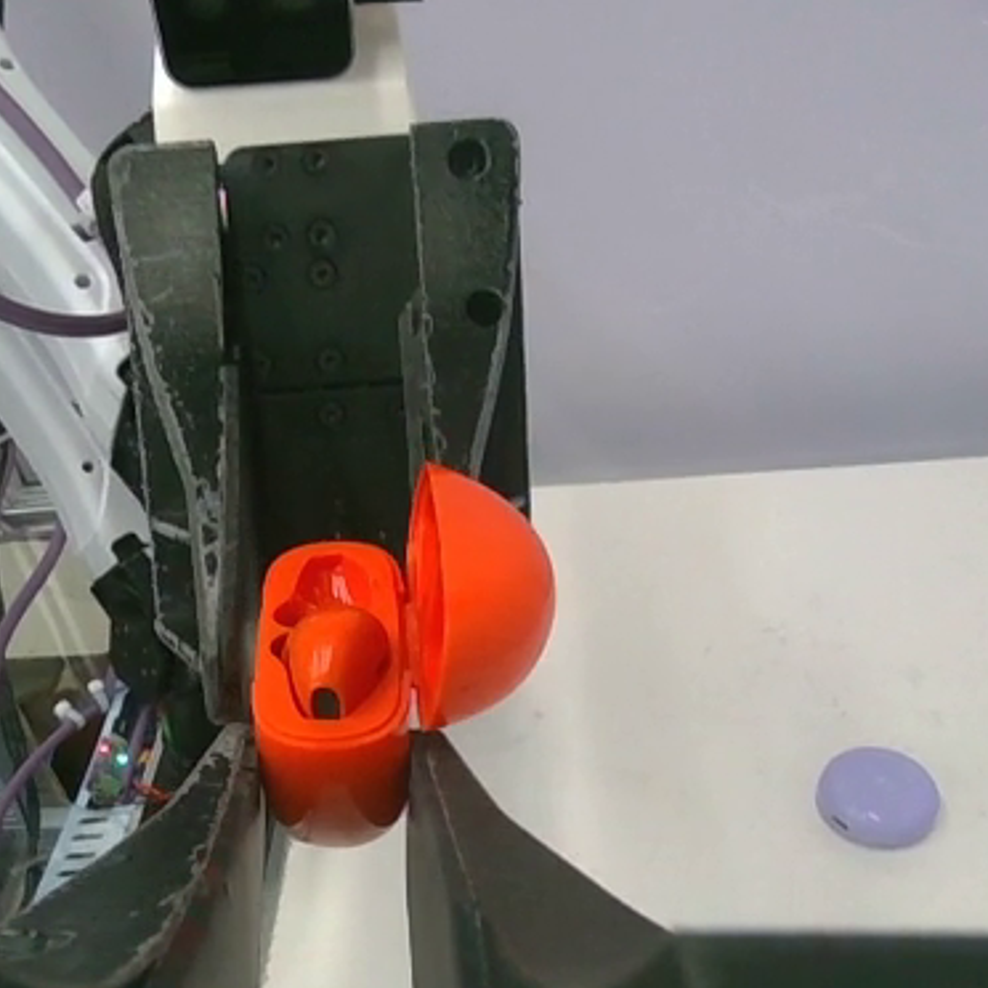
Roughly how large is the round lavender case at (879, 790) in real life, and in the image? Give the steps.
True size ≈ 4.7 cm
Edge pixels: (879, 747), (879, 848)
Apparent size = 848 - 747 = 101 px
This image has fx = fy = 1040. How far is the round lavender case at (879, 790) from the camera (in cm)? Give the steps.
Distance = focal length * true size / apparent size = 1040 * 4.7 / 101 = 48.4 cm
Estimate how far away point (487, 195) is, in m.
0.200
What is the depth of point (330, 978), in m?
0.453
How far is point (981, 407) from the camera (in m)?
0.729
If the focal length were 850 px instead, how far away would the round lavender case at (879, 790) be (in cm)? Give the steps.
Distance = focal length * true size / apparent size = 850 * 4.7 / 101 = 39.6 cm
